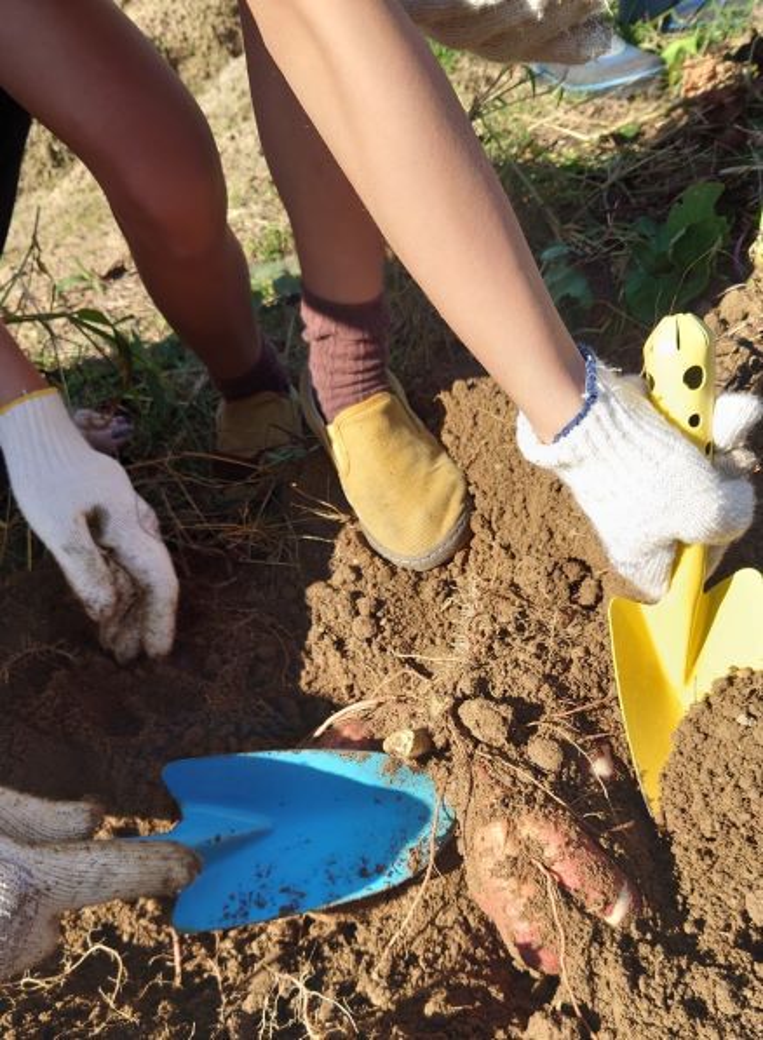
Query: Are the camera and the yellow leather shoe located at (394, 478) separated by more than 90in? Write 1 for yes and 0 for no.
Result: 0
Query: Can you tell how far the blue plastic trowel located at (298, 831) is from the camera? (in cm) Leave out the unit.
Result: 93.0
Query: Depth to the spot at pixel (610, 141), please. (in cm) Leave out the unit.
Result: 126.9
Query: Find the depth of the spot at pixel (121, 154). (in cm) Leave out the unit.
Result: 99.1
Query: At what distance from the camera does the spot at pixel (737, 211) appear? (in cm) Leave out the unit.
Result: 114.4
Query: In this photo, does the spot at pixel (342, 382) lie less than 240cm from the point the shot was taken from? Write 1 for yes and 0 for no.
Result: 1
